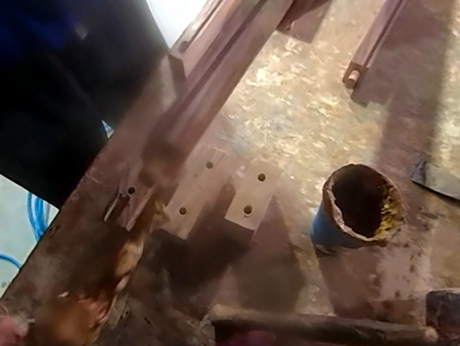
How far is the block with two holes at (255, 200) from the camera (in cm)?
43.8
